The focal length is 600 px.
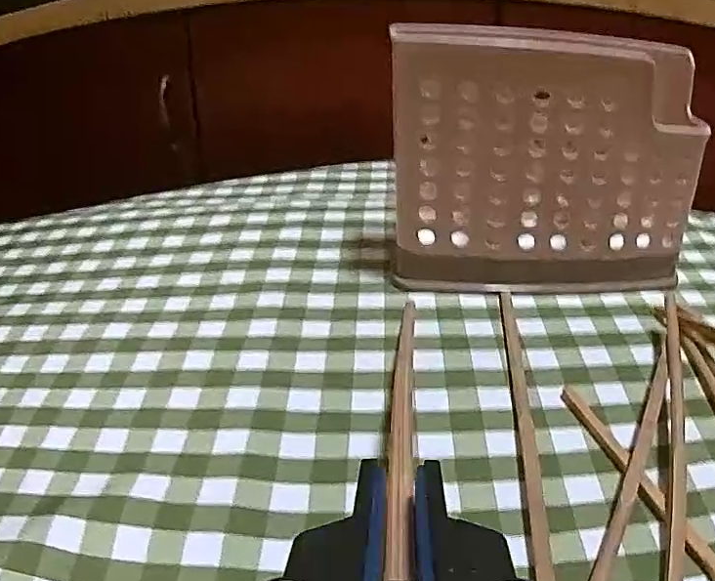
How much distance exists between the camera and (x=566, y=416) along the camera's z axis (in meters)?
0.254

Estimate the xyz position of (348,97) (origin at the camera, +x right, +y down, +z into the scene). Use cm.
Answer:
(-1.3, -23.1, 69.4)

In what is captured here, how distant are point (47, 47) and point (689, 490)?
2.714 feet

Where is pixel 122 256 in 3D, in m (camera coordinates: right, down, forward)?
(-0.168, -0.026, 0.409)

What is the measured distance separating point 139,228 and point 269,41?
1.093ft

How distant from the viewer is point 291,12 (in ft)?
2.113

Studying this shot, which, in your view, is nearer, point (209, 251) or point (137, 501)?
point (137, 501)

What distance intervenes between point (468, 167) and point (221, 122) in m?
0.491

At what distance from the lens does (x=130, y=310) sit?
347 mm

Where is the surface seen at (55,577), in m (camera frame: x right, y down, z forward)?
(-0.114, 0.103, 0.185)

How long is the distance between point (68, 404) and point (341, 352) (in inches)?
5.57

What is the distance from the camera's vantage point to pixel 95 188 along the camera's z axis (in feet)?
2.554

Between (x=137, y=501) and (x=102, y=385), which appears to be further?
(x=102, y=385)

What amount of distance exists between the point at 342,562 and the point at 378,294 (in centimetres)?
26.5

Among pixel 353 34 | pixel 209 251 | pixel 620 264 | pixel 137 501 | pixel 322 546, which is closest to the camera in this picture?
pixel 322 546

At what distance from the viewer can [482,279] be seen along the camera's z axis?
34.6 centimetres

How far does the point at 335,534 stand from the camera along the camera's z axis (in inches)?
3.77

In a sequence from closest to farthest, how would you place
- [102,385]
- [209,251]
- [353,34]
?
[102,385] < [209,251] < [353,34]

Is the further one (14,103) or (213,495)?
(14,103)

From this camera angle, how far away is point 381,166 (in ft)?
1.956

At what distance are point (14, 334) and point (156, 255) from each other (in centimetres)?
11.8

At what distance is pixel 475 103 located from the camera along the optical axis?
292 mm

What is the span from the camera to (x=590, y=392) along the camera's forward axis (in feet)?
0.877
